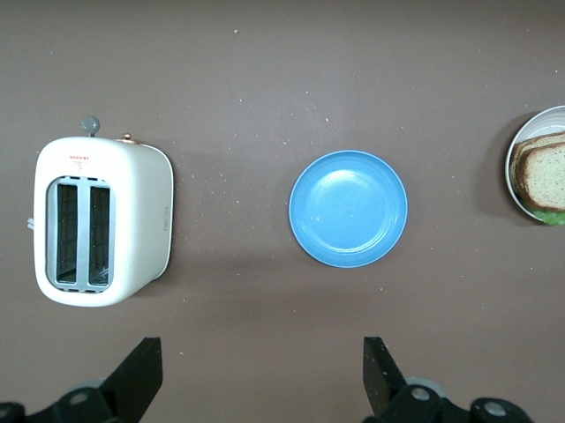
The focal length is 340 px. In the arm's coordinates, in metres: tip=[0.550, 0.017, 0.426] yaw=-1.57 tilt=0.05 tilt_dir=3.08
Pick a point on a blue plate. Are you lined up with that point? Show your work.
Blue plate: at (348, 206)
Going straight down, the gripper lands at: (280, 217)
Error right in the image ≈ 0.117 m
Error up in the image ≈ 0.017 m
Image right, in the arm's axes = (cos(yaw), sin(yaw)) = (cos(-1.57), sin(-1.57)) = (0.001, -1.000)
Image up, in the arm's axes = (-sin(yaw), cos(yaw)) = (1.000, 0.001)
Move = error right × image right + error up × image up = 0.117 × (0.001, -1.000) + 0.017 × (1.000, 0.001) = (0.017, -0.117) m
Target = tip + move = (0.550, 0.017) + (0.017, -0.117) = (0.567, -0.100) m
Length of the move = √(0.017² + (-0.117)²) = 0.118 m
Lined up (within 0.02 m)? 0.118 ≥ 0.02, so no
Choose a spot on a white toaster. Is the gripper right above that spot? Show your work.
White toaster: at (102, 196)
Going straight down, the gripper lands at: (280, 217)
Error right in the image ≈ -0.229 m
Error up in the image ≈ 0.055 m
Image right, in the arm's axes = (cos(yaw), sin(yaw)) = (cos(-1.57), sin(-1.57)) = (0.001, -1.000)
Image up, in the arm's axes = (-sin(yaw), cos(yaw)) = (1.000, 0.001)
Move = error right × image right + error up × image up = -0.229 × (0.001, -1.000) + 0.055 × (1.000, 0.001) = (0.055, 0.229) m
Target = tip + move = (0.550, 0.017) + (0.055, 0.229) = (0.605, 0.246) m
Length of the move = √(0.055² + 0.229²) = 0.236 m
Lined up (within 0.02 m)? 0.236 ≥ 0.02, so no
